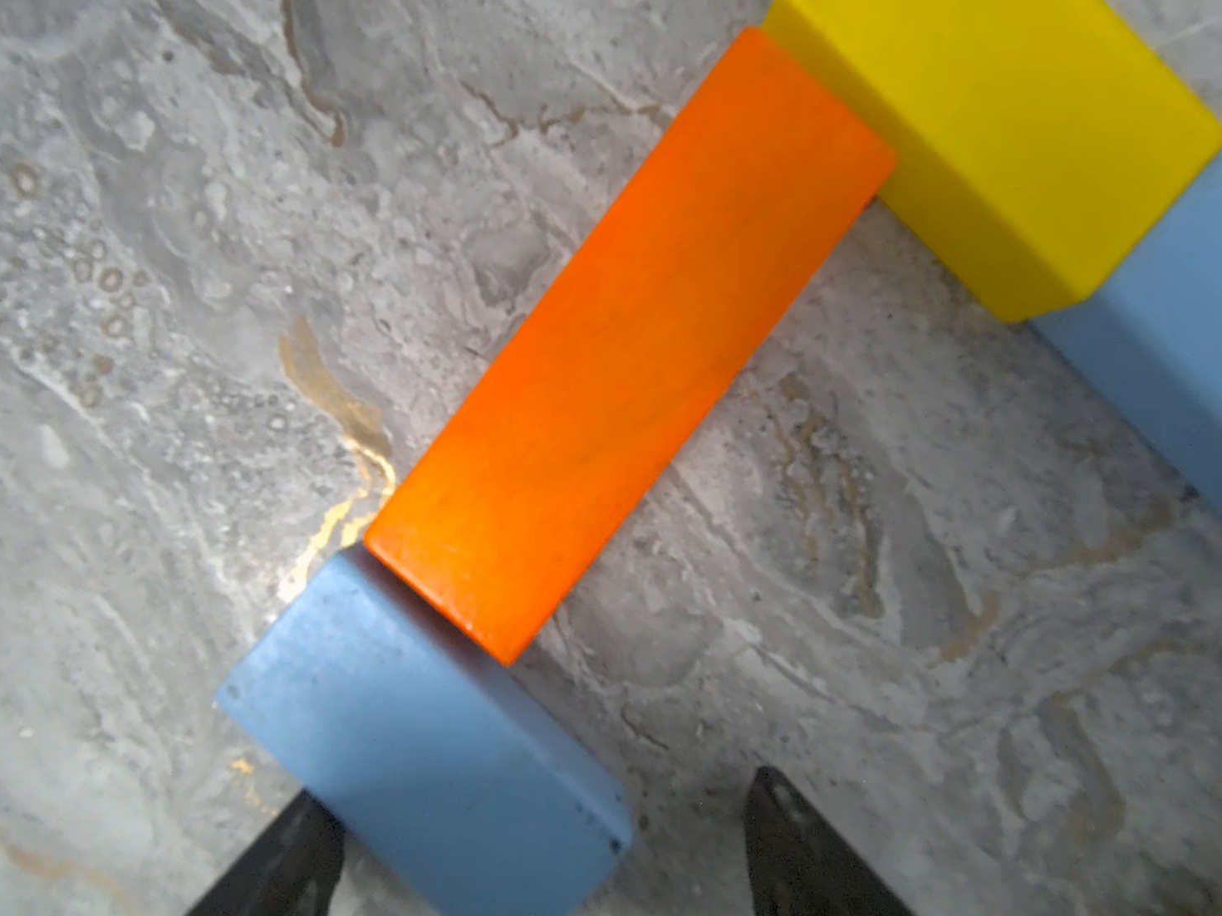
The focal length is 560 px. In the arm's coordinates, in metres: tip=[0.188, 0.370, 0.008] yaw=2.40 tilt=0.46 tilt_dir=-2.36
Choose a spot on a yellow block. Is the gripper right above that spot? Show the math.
Yellow block: pixel (1013, 145)
Spot straight below the gripper: (557, 807)
Offset right in the picture ~ 0.062 m
Offset up in the picture ~ 0.096 m
Picture right, in the arm's axes = (cos(yaw), sin(yaw)) = (cos(2.40), sin(2.40)) = (-0.737, 0.675)
Picture up, in the arm's axes = (-sin(yaw), cos(yaw)) = (-0.675, -0.737)
Move = offset right * picture right + offset up * picture up = 0.062 * (-0.737, 0.675) + 0.096 * (-0.675, -0.737) = (-0.110, -0.029) m
New position = tip + move = (0.188, 0.370) + (-0.110, -0.029) = (0.078, 0.341) m
Length of the move = sqrt((-0.110)**2 + (-0.029)**2) = 0.114 m
Lined up (within 0.02 m)? 0.114 >= 0.02, so no
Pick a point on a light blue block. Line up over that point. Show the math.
Light blue block: pixel (435, 757)
Spot straight below the gripper: (557, 807)
Offset right in the picture ~ -0.019 m
Offset up in the picture ~ 0.014 m
Picture right, in the arm's axes = (cos(yaw), sin(yaw)) = (cos(2.40), sin(2.40)) = (-0.737, 0.675)
Picture up, in the arm's axes = (-sin(yaw), cos(yaw)) = (-0.675, -0.737)
Move = offset right * picture right + offset up * picture up = -0.019 * (-0.737, 0.675) + 0.014 * (-0.675, -0.737) = (0.005, -0.023) m
New position = tip + move = (0.188, 0.370) + (0.005, -0.023) = (0.193, 0.347) m
Length of the move = sqrt(0.005**2 + (-0.023)**2) = 0.024 m
Lined up before moving (within 0.02 m)? 0.024 >= 0.02, so no
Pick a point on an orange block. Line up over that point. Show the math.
Orange block: pixel (624, 345)
Spot straight below the gripper: (557, 807)
Offset right in the picture ~ 0.008 m
Offset up in the picture ~ 0.070 m
Picture right, in the arm's axes = (cos(yaw), sin(yaw)) = (cos(2.40), sin(2.40)) = (-0.737, 0.675)
Picture up, in the arm's axes = (-sin(yaw), cos(yaw)) = (-0.675, -0.737)
Move = offset right * picture right + offset up * picture up = 0.008 * (-0.737, 0.675) + 0.070 * (-0.675, -0.737) = (-0.053, -0.046) m
New position = tip + move = (0.188, 0.370) + (-0.053, -0.046) = (0.135, 0.324) m
Length of the move = sqrt((-0.053)**2 + (-0.046)**2) = 0.070 m
Lined up before moving (within 0.02 m)? 0.070 >= 0.02, so no
